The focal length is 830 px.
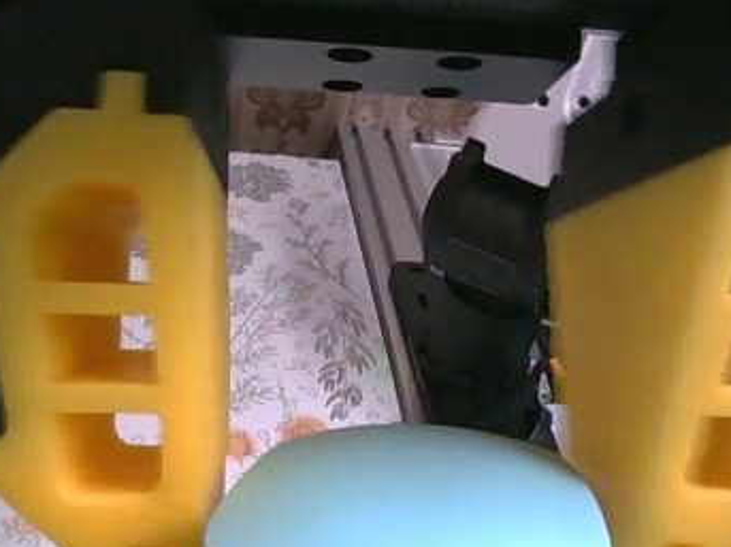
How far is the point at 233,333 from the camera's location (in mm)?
504

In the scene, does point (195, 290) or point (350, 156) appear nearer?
point (195, 290)

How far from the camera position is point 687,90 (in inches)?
3.70

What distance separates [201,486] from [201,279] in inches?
0.90

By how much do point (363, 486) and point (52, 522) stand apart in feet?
0.11

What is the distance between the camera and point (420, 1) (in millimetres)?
110

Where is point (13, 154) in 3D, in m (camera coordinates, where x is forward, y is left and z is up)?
(0.078, 0.032, 0.011)

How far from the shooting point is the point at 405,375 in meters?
0.50

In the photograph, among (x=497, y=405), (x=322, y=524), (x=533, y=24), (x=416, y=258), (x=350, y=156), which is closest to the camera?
(x=322, y=524)

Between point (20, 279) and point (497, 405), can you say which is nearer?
point (20, 279)

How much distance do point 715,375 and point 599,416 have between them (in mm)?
23

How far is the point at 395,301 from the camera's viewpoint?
1.803 ft

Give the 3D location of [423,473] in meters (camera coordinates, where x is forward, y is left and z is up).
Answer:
(0.085, -0.006, -0.021)

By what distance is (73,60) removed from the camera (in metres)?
0.08

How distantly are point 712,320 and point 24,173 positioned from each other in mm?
71

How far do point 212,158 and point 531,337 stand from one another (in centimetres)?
41.1

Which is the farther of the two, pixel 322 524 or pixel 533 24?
pixel 533 24

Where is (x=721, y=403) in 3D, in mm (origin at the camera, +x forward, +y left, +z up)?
(90, -39, -14)

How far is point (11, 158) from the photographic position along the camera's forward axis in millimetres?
78

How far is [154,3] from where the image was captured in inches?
3.04

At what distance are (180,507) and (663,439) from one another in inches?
2.14

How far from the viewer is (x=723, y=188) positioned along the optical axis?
8.4 cm

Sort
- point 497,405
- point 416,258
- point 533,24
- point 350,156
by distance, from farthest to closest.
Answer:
1. point 350,156
2. point 416,258
3. point 497,405
4. point 533,24
